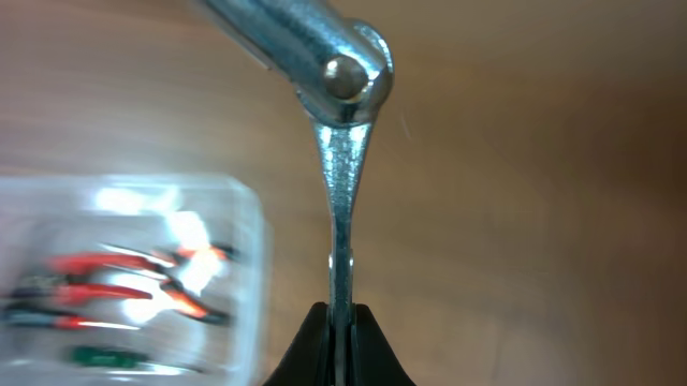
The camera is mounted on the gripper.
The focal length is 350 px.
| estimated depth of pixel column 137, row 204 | 0.400 m |
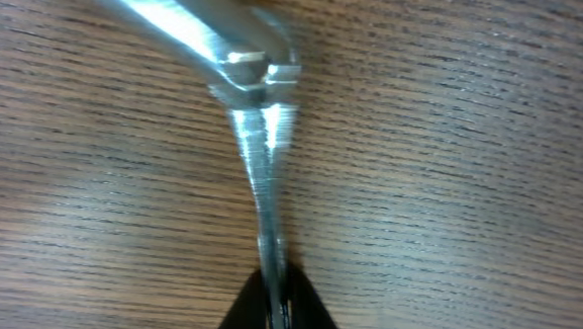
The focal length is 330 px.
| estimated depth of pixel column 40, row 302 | 0.091 m |
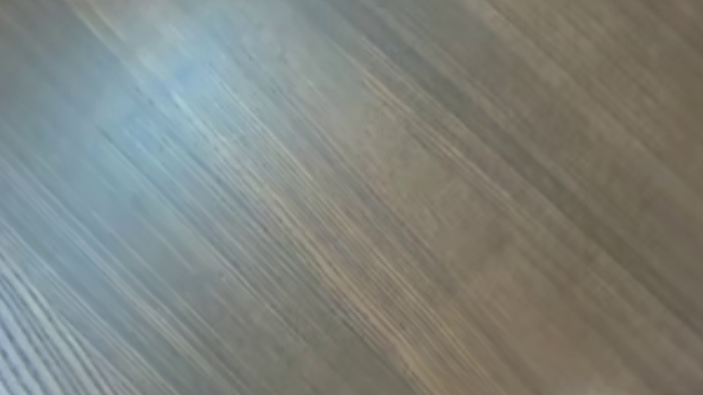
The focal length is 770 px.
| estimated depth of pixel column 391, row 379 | 0.444 m |
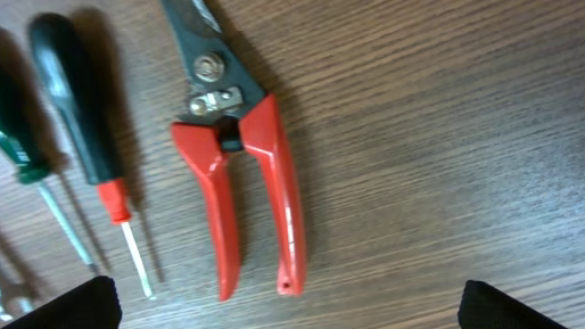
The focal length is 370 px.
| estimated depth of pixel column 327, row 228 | 0.190 m |
